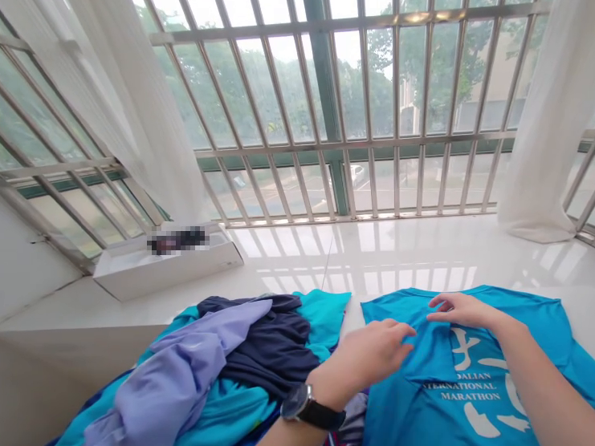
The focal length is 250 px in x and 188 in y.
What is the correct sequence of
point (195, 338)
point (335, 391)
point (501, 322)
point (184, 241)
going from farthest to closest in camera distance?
1. point (184, 241)
2. point (195, 338)
3. point (501, 322)
4. point (335, 391)

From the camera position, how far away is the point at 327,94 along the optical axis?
94.8 cm

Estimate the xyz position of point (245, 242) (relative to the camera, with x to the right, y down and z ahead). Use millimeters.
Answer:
(-254, 145, 1414)

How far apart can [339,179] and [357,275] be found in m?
0.743

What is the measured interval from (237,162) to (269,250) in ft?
1.988

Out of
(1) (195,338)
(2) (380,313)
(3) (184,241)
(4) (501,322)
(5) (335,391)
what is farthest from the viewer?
(3) (184,241)

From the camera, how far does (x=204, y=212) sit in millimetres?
1242

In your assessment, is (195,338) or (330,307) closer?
(195,338)

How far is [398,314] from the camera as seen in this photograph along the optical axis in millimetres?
438

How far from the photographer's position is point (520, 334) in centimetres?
24.6

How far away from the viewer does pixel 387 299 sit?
1.589ft

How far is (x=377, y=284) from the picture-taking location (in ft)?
4.598

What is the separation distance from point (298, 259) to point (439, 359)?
1.157m

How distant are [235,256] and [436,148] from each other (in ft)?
3.004

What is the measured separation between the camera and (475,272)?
3.771 feet

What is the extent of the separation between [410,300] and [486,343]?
6.54 inches

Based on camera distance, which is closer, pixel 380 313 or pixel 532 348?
pixel 532 348

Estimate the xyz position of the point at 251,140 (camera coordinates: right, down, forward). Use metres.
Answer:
(-0.157, -0.402, 1.069)

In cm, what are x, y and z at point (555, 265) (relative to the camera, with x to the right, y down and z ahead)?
(105.7, 22.1, 78.2)

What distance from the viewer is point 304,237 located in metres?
1.308

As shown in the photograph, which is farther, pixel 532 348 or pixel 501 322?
pixel 501 322

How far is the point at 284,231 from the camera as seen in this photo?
1.322 m

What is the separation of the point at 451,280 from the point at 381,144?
1078mm
